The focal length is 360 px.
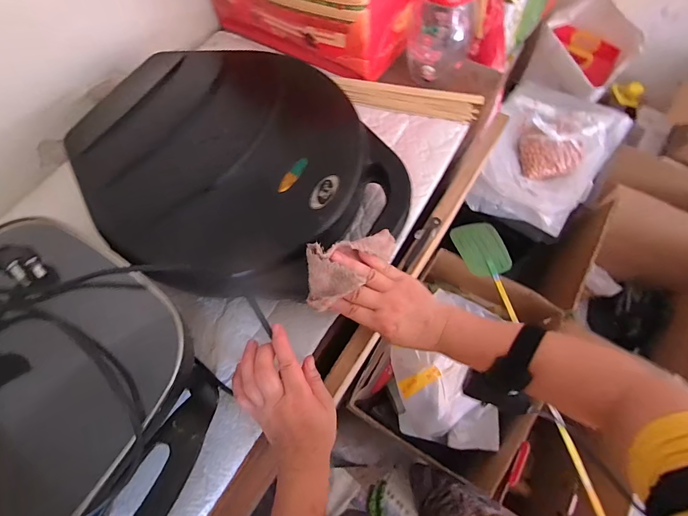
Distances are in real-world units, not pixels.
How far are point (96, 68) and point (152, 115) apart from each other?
0.799 feet

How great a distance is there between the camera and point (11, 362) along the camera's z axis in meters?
0.33

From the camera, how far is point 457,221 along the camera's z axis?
0.92 meters

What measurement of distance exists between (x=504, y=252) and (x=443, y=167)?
46.4 centimetres

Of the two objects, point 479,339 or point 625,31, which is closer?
point 479,339

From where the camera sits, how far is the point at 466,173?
547 millimetres

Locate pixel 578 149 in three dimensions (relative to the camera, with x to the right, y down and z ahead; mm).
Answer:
(642, -298, 993)

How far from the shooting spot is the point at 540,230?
953 millimetres

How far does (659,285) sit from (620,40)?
827 mm

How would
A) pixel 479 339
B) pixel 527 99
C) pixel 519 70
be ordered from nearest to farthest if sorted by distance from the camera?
pixel 479 339 < pixel 527 99 < pixel 519 70

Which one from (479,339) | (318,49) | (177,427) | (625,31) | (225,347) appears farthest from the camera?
(625,31)

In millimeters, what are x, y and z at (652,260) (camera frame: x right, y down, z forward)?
(913, 7, 1086)

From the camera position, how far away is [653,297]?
3.623ft

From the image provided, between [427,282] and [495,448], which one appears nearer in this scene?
[495,448]

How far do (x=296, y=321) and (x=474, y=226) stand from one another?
2.088 ft

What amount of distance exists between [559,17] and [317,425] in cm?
175.4

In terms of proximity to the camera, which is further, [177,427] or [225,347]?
[225,347]

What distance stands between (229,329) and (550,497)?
998mm

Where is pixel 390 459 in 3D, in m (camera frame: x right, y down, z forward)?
(0.144, 0.624, 1.117)

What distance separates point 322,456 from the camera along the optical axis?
0.37 metres

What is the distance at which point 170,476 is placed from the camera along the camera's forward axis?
31.0 centimetres

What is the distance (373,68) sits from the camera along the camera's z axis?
0.61m

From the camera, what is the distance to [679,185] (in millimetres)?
1257
